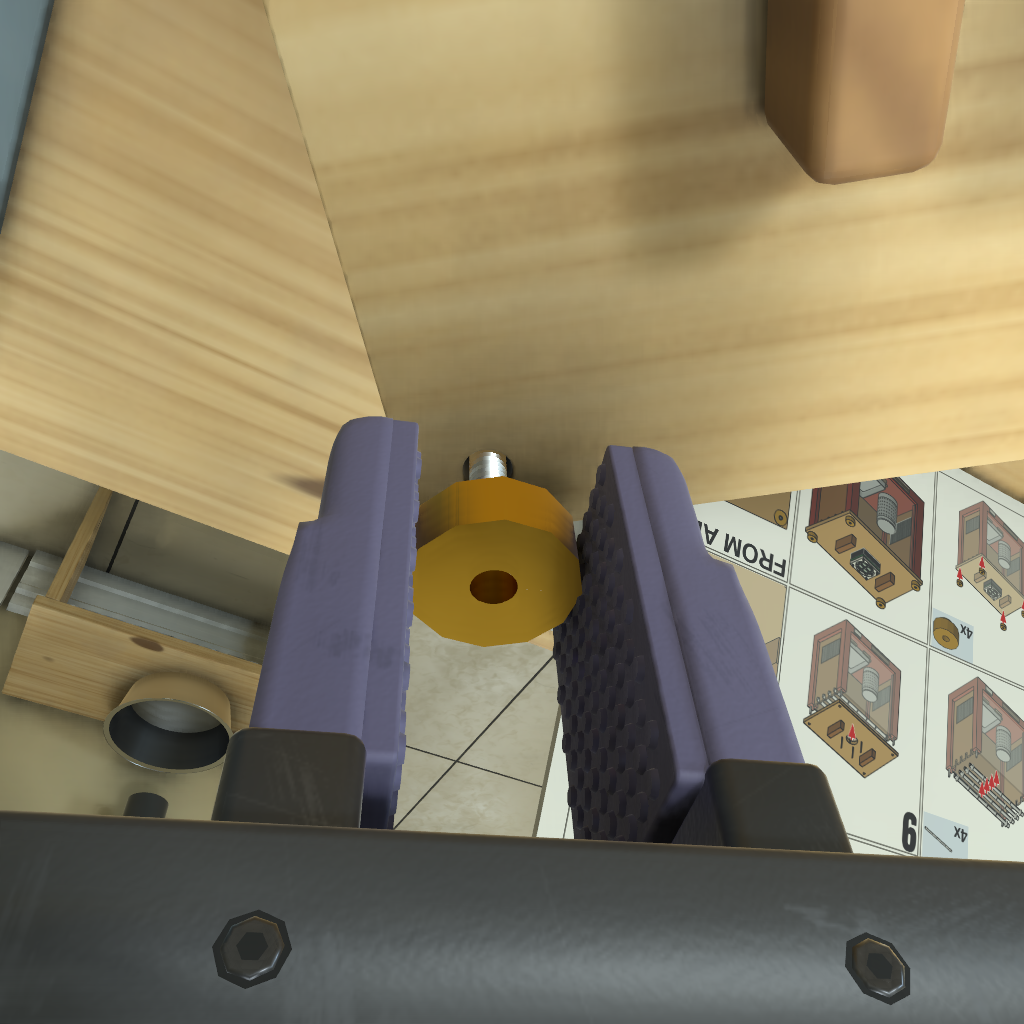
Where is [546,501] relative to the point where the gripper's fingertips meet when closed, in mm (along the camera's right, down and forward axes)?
(8, -5, -9)

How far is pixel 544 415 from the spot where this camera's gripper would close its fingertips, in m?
0.020

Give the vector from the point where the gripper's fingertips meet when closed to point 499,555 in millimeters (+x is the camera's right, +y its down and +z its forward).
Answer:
(1, 2, -11)

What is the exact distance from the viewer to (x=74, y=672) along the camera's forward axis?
131.7 centimetres

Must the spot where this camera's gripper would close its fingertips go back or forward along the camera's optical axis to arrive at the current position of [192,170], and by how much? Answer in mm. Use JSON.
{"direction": "forward", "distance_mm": 199}

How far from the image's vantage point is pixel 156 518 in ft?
4.945

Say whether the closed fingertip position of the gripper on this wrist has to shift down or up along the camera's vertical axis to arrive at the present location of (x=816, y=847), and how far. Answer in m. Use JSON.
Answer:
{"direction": "down", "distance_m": 0.025}

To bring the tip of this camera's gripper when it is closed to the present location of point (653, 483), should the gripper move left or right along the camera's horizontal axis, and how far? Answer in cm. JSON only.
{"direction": "right", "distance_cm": 2.1}

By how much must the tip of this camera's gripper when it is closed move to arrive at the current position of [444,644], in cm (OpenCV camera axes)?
(-12.9, 25.4, 161.1)

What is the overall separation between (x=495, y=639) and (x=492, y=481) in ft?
0.080

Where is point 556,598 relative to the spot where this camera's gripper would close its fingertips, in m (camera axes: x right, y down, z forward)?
(0.009, 0.009, -0.005)

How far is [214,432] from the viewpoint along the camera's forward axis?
1.335 feet

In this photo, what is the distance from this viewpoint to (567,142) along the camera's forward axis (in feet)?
0.360

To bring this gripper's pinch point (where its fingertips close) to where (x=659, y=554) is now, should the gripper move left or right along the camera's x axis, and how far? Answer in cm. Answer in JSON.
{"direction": "right", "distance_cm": 2.0}

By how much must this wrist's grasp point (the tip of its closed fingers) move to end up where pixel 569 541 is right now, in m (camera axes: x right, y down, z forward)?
(0.011, 0.001, -0.009)

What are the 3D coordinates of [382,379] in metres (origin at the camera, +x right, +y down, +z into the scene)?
(-0.019, -0.019, 0.131)

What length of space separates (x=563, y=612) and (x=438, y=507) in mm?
24

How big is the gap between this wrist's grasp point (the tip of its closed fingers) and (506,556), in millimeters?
11

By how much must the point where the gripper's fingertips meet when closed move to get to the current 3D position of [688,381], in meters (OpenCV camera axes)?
(0.029, -0.023, 0.002)

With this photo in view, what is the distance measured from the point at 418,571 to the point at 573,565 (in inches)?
0.83
